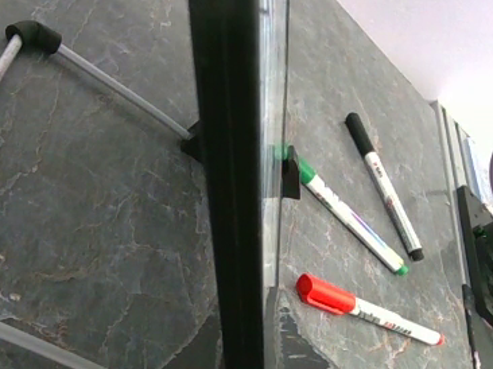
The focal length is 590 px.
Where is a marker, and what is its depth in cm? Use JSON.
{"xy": [353, 121], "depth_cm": 50.4}
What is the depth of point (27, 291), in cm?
20.2
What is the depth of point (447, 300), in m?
0.466
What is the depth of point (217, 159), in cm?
6.5
